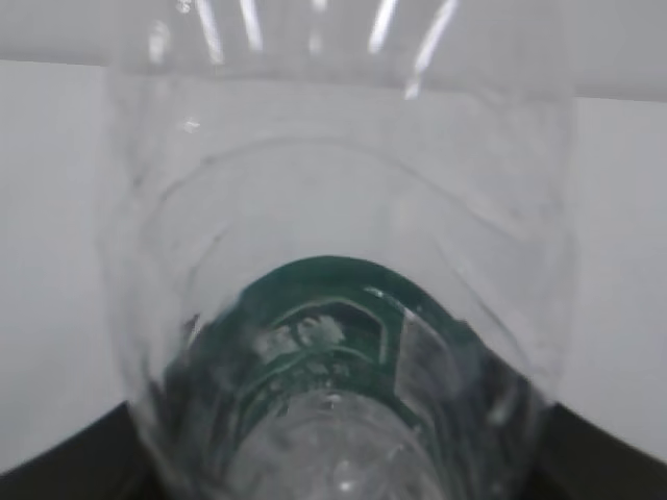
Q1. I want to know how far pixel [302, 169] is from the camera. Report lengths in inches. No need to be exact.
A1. Maybe 12 inches.

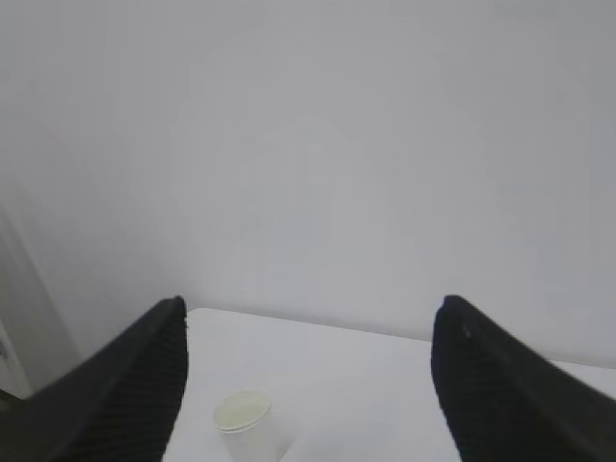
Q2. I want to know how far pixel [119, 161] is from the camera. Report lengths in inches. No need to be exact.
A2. Maybe 37 inches.

